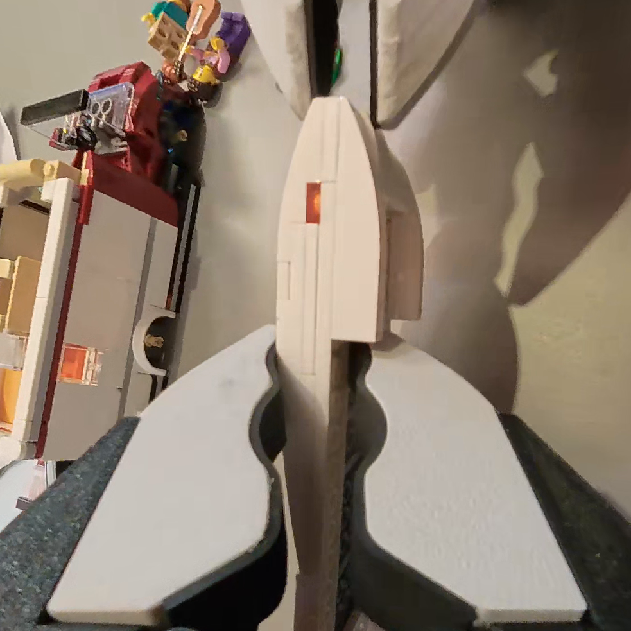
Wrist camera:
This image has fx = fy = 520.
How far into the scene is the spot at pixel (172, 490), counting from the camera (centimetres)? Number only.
7.7
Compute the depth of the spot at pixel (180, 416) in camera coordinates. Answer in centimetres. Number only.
9.3
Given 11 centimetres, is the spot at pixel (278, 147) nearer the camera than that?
no
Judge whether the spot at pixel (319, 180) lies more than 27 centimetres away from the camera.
no
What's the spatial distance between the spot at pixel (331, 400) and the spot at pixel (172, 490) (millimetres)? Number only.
44
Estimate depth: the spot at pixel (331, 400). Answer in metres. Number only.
0.112
